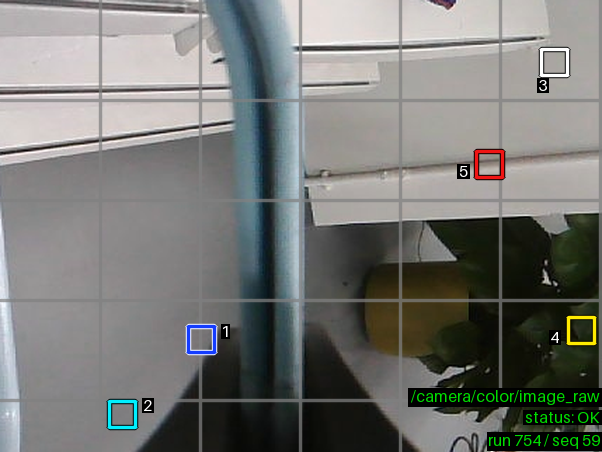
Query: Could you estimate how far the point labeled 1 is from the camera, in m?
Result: roughly 1.48 m
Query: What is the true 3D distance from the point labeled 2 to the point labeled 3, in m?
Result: roughly 1.06 m
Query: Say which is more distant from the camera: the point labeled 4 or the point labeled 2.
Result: the point labeled 4
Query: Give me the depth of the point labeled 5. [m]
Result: roughly 1.40 m
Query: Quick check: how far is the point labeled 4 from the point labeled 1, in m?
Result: roughly 0.82 m
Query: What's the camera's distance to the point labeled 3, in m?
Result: roughly 1.33 m
